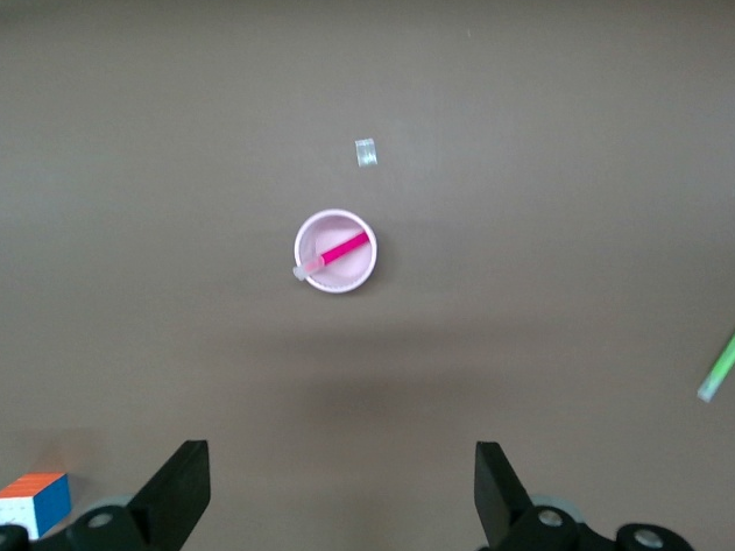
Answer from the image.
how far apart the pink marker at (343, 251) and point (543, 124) approx. 29.4 centimetres
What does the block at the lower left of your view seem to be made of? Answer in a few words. Probably plastic.
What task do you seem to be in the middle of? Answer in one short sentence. You seem to be putting a pen into a small cup, or taking it out.
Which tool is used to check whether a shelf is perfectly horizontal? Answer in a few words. A spirit level.
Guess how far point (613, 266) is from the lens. approx. 57.3 centimetres
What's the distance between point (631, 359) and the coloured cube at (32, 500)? approx. 81.4 centimetres
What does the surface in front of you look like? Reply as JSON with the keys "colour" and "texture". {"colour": "greyish brown", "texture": "smooth"}
